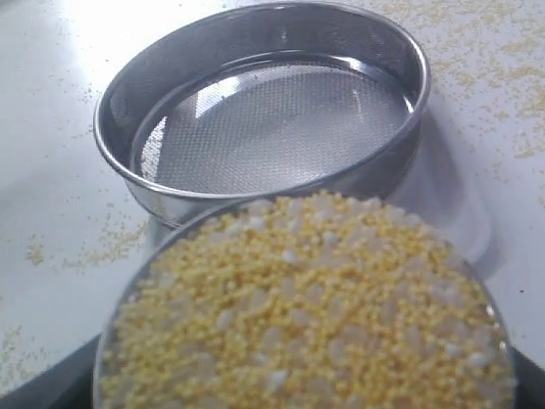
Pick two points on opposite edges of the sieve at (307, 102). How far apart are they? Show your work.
Actual size ≈ 20.0 cm
Edges: (94, 132), (428, 86)
Size in the image = √((428 − 94)² + (132 − 86)²) = 337 px
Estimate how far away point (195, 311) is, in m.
0.079
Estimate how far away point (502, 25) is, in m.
0.413
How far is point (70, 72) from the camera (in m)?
0.503
